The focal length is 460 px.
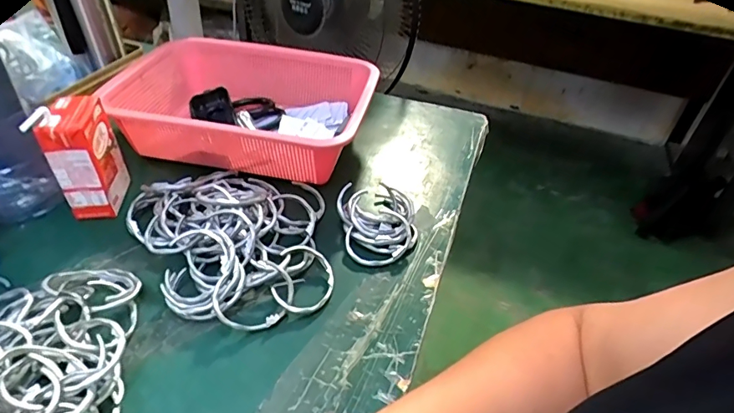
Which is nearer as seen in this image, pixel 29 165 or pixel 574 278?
pixel 29 165

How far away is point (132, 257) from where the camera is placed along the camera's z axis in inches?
17.50

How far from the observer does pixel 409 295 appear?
43.2cm

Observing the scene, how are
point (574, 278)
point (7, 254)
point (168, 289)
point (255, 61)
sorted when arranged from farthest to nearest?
point (574, 278), point (255, 61), point (7, 254), point (168, 289)

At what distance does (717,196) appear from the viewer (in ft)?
5.205

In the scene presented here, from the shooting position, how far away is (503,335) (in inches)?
12.85

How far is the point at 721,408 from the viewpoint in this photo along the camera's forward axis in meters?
0.170

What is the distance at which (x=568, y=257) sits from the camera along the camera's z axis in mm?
1530

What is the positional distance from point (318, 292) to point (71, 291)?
21.1 centimetres

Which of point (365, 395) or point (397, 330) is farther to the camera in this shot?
point (397, 330)

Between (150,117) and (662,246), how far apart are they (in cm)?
173.2

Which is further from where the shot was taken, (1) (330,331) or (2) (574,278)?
(2) (574,278)

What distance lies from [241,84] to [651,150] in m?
2.182

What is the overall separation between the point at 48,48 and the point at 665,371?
2.565 ft

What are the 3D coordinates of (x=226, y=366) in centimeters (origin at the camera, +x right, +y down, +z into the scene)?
(-11.1, 12.7, 36.8)

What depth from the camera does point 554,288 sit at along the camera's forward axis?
1.462m

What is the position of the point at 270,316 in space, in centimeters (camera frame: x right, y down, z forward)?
(-8.2, 9.3, 39.5)

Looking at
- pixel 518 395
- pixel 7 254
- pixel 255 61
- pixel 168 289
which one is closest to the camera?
pixel 518 395

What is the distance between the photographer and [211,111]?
59.2 cm

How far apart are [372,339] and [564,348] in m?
0.154

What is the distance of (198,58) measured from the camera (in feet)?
2.134

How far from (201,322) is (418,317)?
0.188m

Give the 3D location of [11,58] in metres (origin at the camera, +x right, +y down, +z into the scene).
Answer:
(-0.437, -0.181, 0.571)
